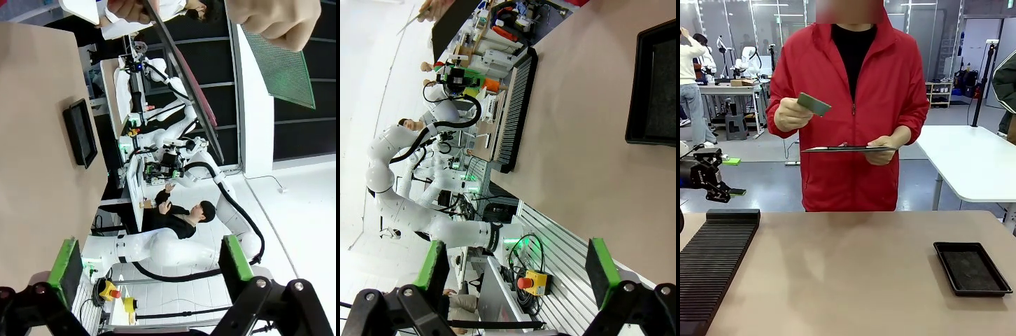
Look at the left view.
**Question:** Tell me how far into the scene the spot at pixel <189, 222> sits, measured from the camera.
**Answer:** Maybe 262.2 cm.

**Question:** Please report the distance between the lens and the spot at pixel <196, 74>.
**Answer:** Roughly 438.4 cm.

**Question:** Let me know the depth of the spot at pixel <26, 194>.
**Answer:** Its depth is about 41.9 cm.

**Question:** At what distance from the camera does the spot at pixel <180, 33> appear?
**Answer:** Depth: 402.4 cm.

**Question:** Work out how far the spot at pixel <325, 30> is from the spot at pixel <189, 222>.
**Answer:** 452.6 cm or so.

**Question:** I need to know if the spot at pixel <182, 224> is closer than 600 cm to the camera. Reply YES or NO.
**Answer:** YES

